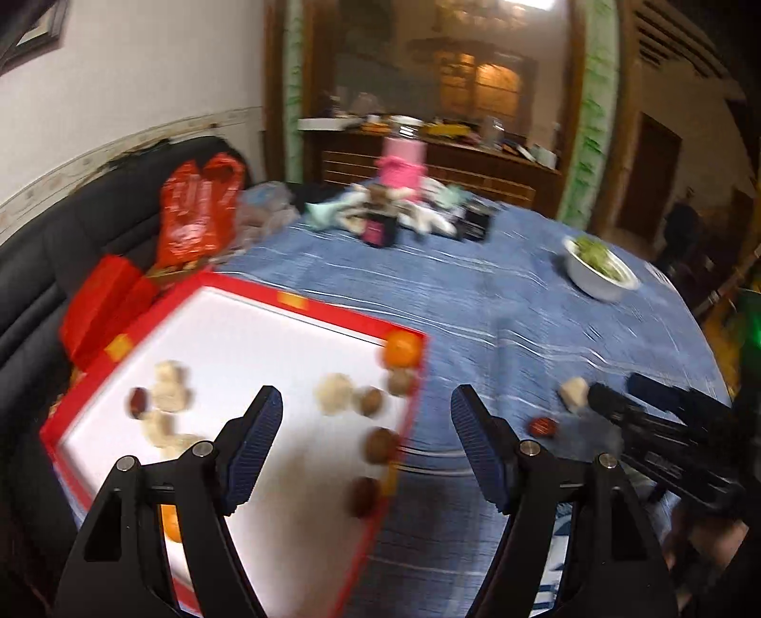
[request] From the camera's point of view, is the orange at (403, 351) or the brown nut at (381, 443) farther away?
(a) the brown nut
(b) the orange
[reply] b
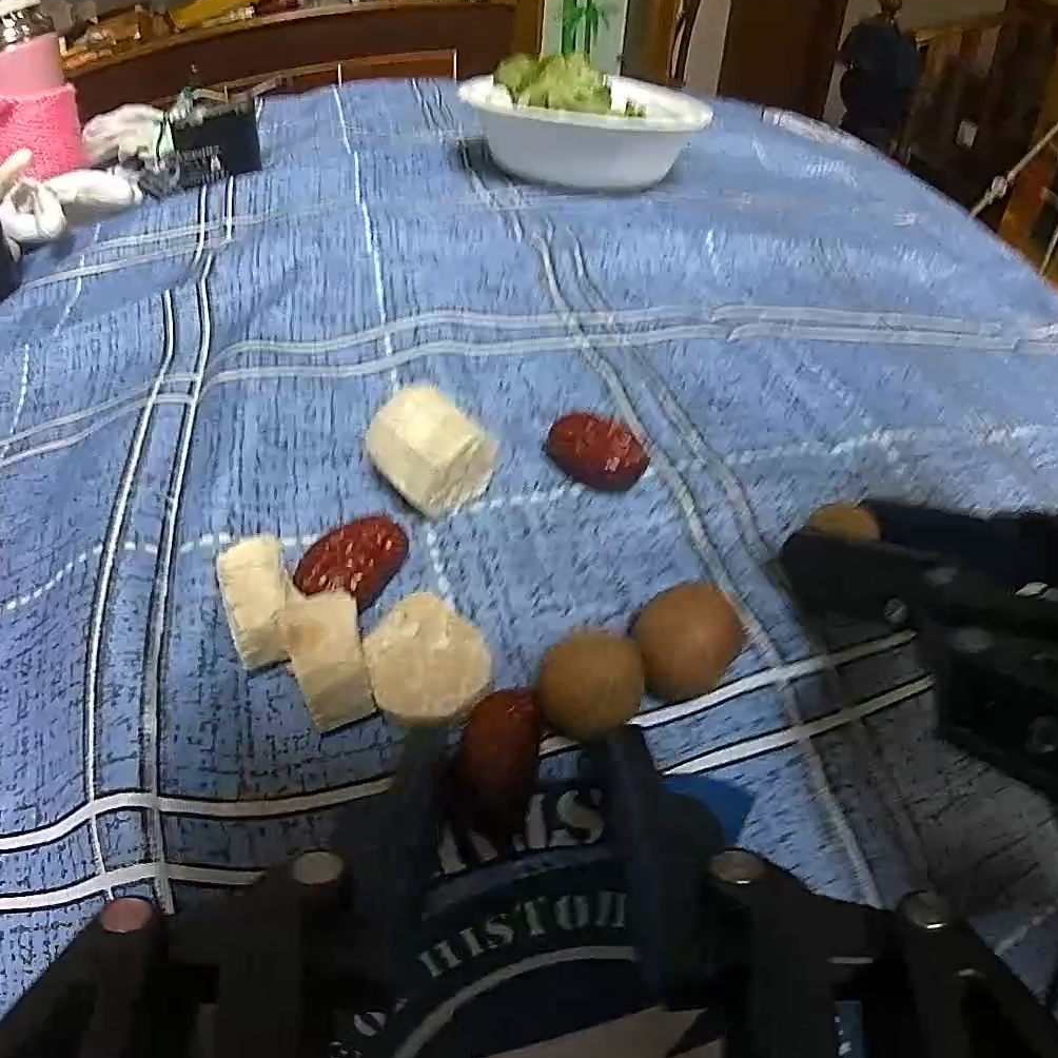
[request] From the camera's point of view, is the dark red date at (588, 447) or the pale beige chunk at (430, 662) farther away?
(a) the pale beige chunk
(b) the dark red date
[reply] b
